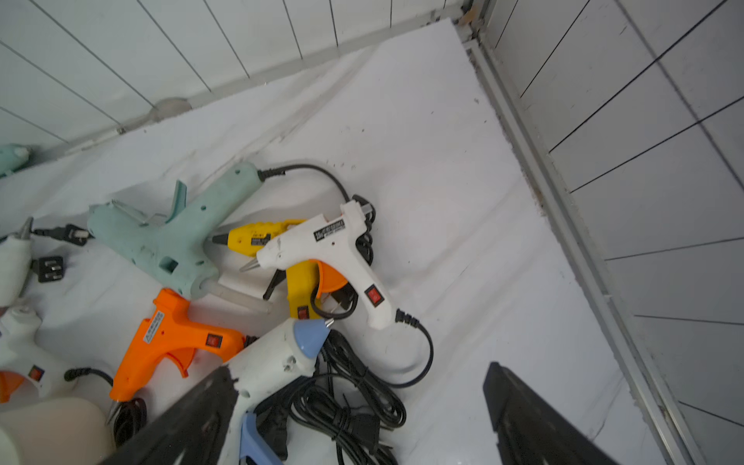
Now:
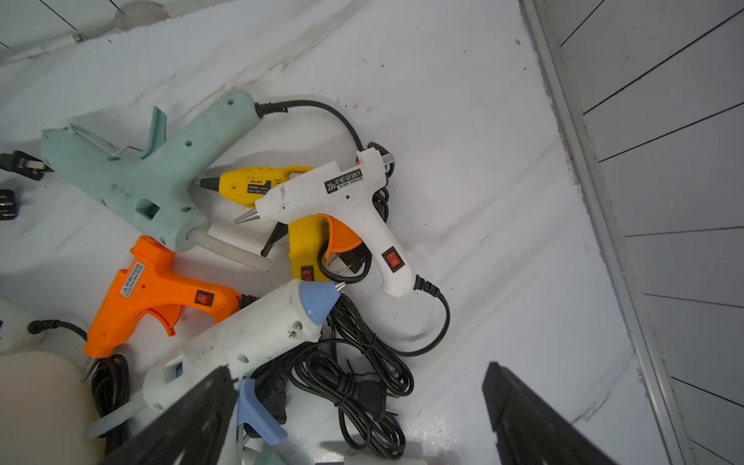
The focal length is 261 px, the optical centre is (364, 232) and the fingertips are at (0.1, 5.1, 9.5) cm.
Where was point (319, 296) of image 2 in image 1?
[311, 332]
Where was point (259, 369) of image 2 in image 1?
[261, 405]
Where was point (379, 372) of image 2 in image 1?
[371, 404]
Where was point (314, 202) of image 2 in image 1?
[305, 249]
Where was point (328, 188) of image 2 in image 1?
[316, 237]
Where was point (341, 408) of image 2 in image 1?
[338, 443]
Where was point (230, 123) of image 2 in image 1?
[237, 188]
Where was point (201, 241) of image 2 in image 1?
[212, 290]
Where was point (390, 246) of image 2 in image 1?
[371, 283]
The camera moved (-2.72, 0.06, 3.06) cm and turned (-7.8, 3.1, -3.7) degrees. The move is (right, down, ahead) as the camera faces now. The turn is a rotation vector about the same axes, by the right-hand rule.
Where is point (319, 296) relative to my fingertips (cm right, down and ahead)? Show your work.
In image 1: (311, 332)
Lens distortion: small
Corrected for the turn = (311, 332) rotated by (7.8, -3.1, 3.7) degrees = (293, 290)
Shift in x = 293 - 319 = -26 px
Pixels from centre = 293 - 364 = -71 px
Depth = (focal length * move right - pixels from centre * move ahead) / shift = (261 * (-2.72) - (-71) * 3.06) / (-26) = (-709.92 - (-217.26)) / (-26) = -492.66 / (-26) = 18.9 cm
Right of the camera ≈ -3.3 cm
Down from the camera ≈ 4.4 cm
From the fingertips = (right, down, depth) - fingertips = (-3.3, 4.4, 18.9) - (0.1, 5.1, 9.5) = (-3.4, -0.7, 9.4) cm
Between the fingers? no
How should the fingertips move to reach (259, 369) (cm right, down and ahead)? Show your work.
In image 1: (261, 405)
Lens distortion: small
Corrected for the turn = (261, 405) rotated by (7.8, -3.1, 3.7) degrees = (243, 354)
Shift in x = 243 - 259 = -16 px
Pixels from centre = 243 - 364 = -121 px
Depth = (focal length * move right - pixels from centre * move ahead) / shift = (261 * (-2.72) - (-121) * 3.06) / (-16) = (-709.92 - (-370.26)) / (-16) = -339.66 / (-16) = 21.2 cm
Right of the camera ≈ -8.6 cm
Down from the camera ≈ 10.4 cm
From the fingertips = (right, down, depth) - fingertips = (-8.6, 10.4, 21.2) - (0.1, 5.1, 9.5) = (-8.7, 5.3, 11.7) cm
Between the fingers? no
